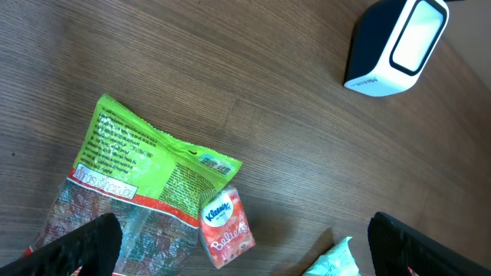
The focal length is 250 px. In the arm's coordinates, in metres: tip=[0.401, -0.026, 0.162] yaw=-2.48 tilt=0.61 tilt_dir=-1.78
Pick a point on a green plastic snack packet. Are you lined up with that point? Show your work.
Green plastic snack packet: pixel (146, 176)
Going straight down, the gripper lands at: (171, 166)
Error right in the image ≈ -0.020 m
Error up in the image ≈ -0.008 m
Image right, in the arm's axes = (cos(yaw), sin(yaw)) = (cos(-2.48), sin(-2.48)) = (-0.789, -0.614)
Image up, in the arm's axes = (-sin(yaw), cos(yaw)) = (0.614, -0.789)
Move = error right * image right + error up * image up = -0.020 * (-0.789, -0.614) + (-0.008) * (0.614, -0.789) = (0.011, 0.019) m
Target = tip + move = (0.401, -0.026) + (0.011, 0.019) = (0.412, -0.007) m
Length of the move = sqrt(0.011^2 + 0.019^2) = 0.022 m
Lined up (within 0.02 m)? 0.022 >= 0.02, so no
